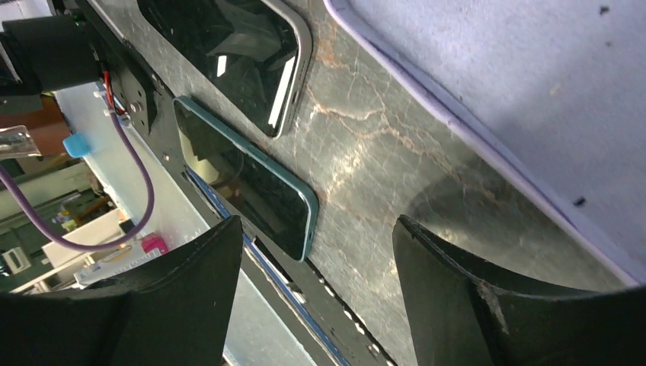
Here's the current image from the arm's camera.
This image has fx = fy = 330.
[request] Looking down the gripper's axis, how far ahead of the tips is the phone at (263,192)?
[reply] 2.1 inches
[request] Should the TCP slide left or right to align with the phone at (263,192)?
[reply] left
